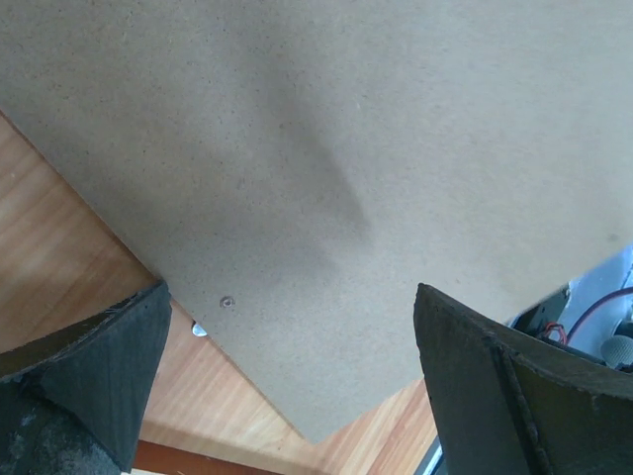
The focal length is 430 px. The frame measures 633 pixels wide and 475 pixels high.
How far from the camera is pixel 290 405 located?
20.8 centimetres

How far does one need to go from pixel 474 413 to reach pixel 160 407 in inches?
4.60

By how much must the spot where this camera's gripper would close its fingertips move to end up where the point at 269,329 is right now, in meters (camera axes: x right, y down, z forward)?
(-0.011, 0.020, 0.032)

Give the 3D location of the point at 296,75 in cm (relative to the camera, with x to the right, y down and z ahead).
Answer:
(-0.7, -5.6, 14.8)

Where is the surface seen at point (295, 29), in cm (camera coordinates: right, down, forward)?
(-0.7, -6.9, 14.1)

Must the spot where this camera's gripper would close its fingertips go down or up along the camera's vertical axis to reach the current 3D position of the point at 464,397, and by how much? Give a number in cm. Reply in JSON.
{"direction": "down", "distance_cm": 2.0}

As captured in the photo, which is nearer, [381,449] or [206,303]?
[206,303]

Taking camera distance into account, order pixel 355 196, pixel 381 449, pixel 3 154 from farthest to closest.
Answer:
pixel 381 449 → pixel 355 196 → pixel 3 154

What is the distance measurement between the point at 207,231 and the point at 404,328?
0.399 ft

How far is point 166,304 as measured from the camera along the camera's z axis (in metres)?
0.142

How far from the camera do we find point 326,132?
163 mm

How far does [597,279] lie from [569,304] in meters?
0.097

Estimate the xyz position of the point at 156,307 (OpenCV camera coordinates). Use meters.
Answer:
(-0.050, 0.022, 0.132)

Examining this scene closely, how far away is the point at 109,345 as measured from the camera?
0.316ft

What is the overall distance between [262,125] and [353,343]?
0.115 m

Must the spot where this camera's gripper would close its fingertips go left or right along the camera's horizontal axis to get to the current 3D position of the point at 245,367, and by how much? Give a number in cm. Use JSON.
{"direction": "left", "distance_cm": 2.1}

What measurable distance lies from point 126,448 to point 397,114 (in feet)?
0.497

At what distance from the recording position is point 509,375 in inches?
3.37

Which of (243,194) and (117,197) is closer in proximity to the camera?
(117,197)

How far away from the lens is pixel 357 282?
0.195 m

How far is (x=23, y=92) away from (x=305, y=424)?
0.190 meters

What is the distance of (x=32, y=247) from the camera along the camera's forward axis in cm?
11.8

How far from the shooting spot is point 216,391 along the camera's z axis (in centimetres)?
17.8

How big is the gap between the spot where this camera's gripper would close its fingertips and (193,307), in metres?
0.039

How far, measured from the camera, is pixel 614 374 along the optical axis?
0.079m

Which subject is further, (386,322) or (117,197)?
(386,322)

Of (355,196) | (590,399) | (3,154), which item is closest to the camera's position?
(590,399)
